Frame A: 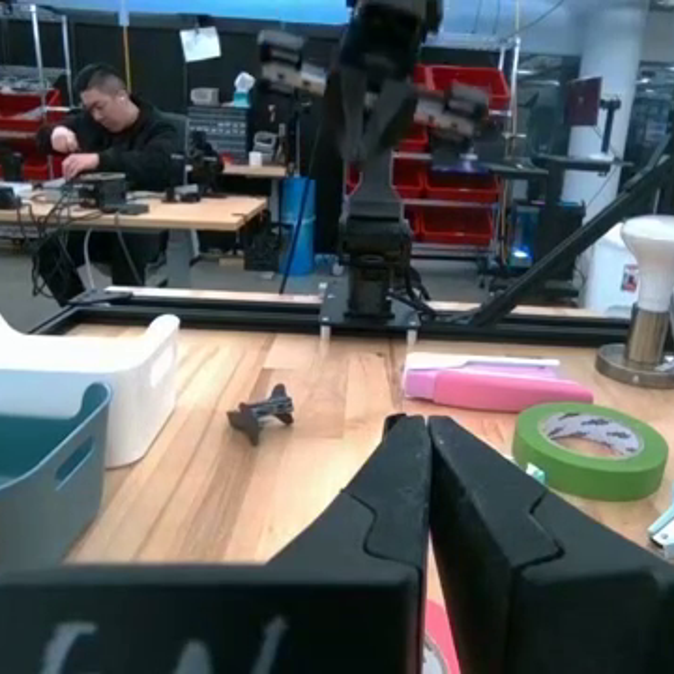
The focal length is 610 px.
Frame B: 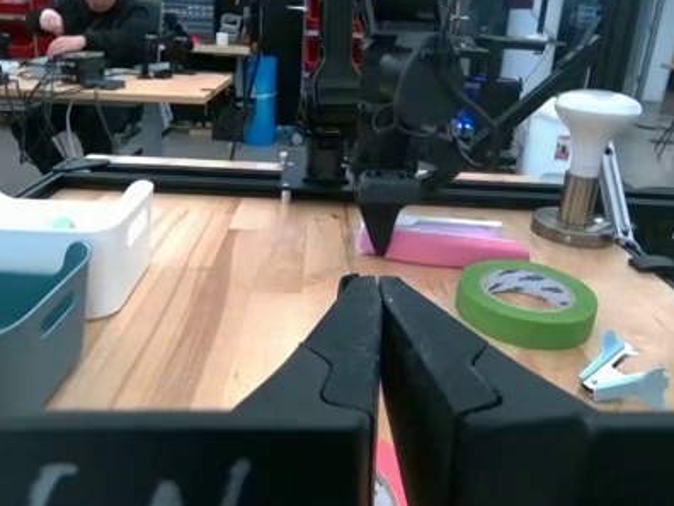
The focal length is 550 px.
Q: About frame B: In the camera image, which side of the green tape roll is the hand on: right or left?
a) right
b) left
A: b)
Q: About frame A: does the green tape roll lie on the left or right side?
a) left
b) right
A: b)
